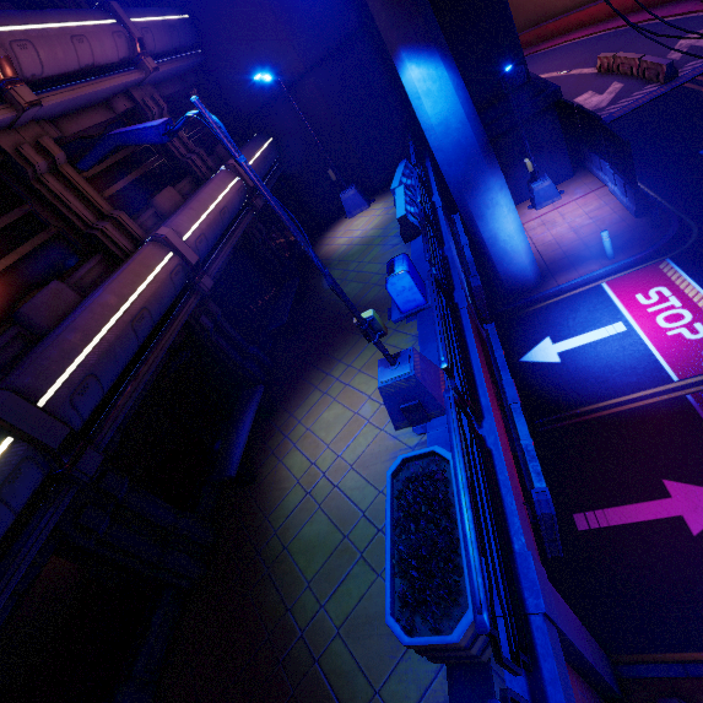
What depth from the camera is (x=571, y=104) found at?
52.6 feet

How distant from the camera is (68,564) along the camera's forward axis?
20.4ft

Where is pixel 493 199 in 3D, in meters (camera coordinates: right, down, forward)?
(4.40, -4.73, 12.09)

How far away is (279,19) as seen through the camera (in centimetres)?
1345

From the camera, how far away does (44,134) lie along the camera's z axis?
7818 millimetres

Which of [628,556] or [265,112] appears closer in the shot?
[628,556]

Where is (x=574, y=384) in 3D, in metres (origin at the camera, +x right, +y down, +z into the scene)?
(6.16, 0.89, 11.04)

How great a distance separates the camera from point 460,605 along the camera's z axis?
4.24m

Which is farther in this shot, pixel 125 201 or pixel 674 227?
pixel 674 227

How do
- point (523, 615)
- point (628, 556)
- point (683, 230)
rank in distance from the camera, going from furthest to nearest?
point (683, 230) > point (628, 556) > point (523, 615)

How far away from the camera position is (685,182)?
13.8m

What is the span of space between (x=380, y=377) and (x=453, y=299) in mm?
2601

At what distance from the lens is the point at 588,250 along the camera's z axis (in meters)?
13.9

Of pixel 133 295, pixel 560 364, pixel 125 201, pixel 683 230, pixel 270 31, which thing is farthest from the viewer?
pixel 270 31

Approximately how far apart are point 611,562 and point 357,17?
19.0m

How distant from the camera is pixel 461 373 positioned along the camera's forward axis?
21.0 ft

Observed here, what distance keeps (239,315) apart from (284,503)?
640cm

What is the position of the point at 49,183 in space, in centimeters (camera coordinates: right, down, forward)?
(-606, -338, 762)

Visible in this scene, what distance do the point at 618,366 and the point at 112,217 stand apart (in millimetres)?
13145

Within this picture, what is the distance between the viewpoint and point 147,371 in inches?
295

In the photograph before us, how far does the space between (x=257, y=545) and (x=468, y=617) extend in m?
4.47

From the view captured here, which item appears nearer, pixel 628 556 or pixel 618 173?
pixel 628 556

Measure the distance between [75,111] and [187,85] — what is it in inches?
245
